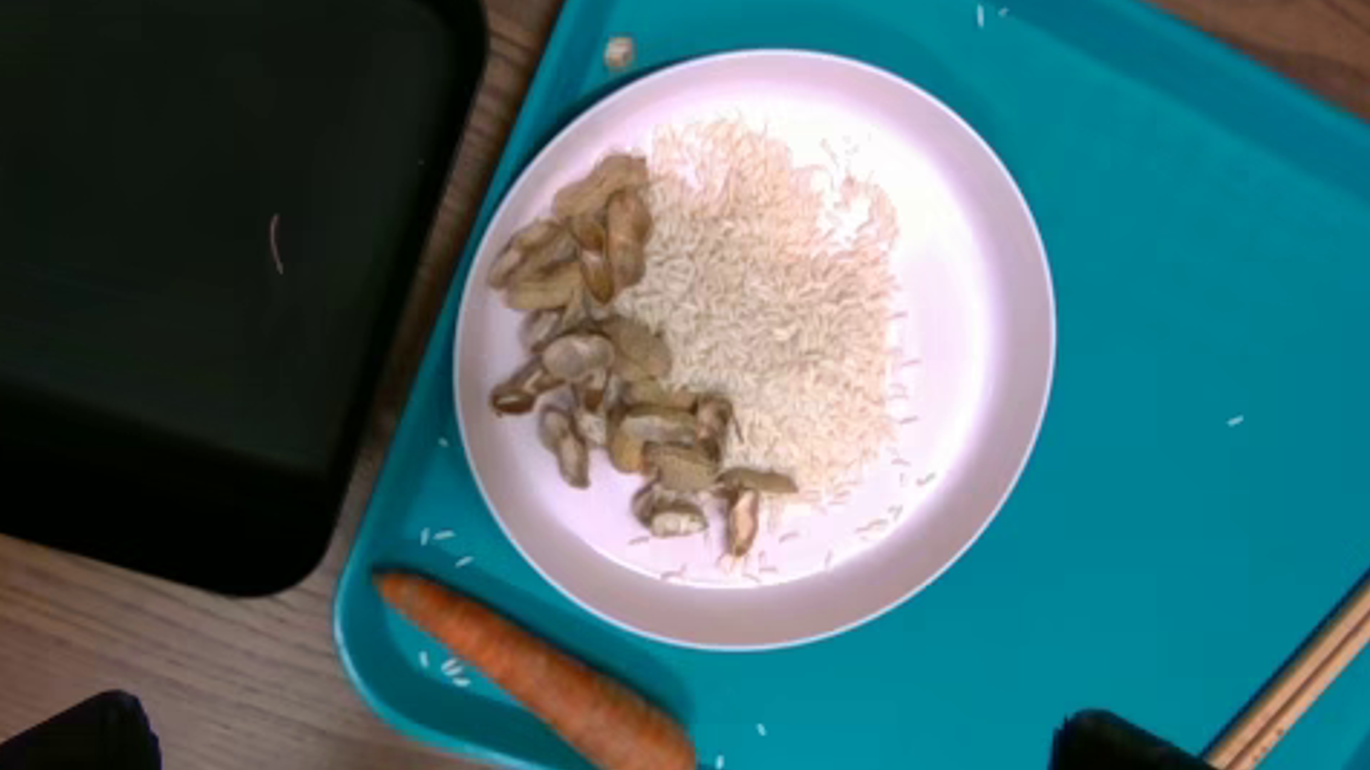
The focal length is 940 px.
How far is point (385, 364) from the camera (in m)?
0.291
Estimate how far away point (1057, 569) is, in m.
0.338
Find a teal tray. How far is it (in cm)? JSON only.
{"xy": [1290, 266], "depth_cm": 31.7}
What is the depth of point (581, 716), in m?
0.306
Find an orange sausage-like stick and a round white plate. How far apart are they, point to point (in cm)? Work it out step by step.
Orange sausage-like stick: pixel (624, 733), depth: about 30.9 cm
Round white plate: pixel (849, 555), depth: about 32.3 cm
Gap across the image: about 9.6 cm
Depth gap = 32.3 - 30.9 = 1.4 cm
Distance = sqrt(gap across the image^2 + depth gap^2) = sqrt(9.6^2 + 1.4^2) = 9.7 cm
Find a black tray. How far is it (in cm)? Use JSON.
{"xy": [30, 90], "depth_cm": 26.2}
